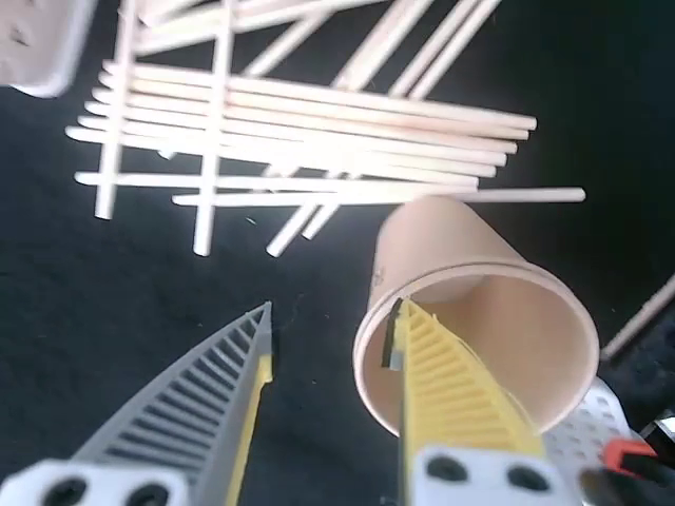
Input: What depth would a depth sensor at the camera report for the chopsticks @ (306, 116)?
A) 9.2 inches
B) 35.2 inches
C) 69.1 inches
D) 18.0 inches
Output: A)
Input: Give me the range from the camera to pixel (119, 442).
A) 3.2 inches
B) 2.0 inches
Output: A)
Input: How far does the camera sit from pixel (546, 390)?
A) 9.6 inches
B) 6.5 inches
C) 20.9 inches
D) 14.1 inches
Output: B)
Input: What is the depth value of pixel (534, 20)?
A) 15.9 inches
B) 8.3 inches
Output: B)
Input: Give me the direct distance from pixel (321, 183) to the chopsticks @ (306, 116).
A) 0.7 inches
B) 1.3 inches
Output: B)
Input: Tell me the distance from the viewpoint to pixel (321, 183).
A) 9.5 inches
B) 4.5 inches
C) 19.9 inches
Output: A)
Input: Is pixel (496, 490) less than 2.1 inches from the camera?
A) No
B) Yes
Output: A)
